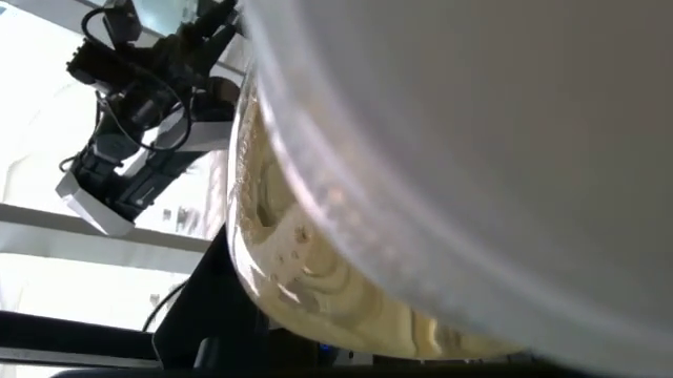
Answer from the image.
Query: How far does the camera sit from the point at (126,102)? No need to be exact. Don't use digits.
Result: fifty-two centimetres
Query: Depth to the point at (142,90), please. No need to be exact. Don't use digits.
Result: fifty-one centimetres
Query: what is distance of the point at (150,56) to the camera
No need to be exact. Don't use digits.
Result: fifty centimetres
